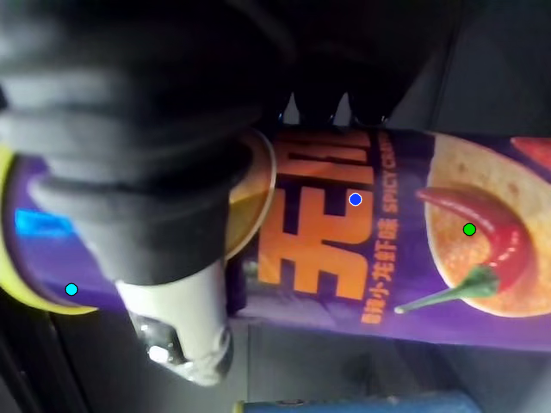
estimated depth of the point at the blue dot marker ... 74 millimeters
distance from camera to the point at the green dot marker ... 71 millimeters
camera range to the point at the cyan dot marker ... 82 millimeters
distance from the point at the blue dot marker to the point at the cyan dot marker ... 92 millimeters
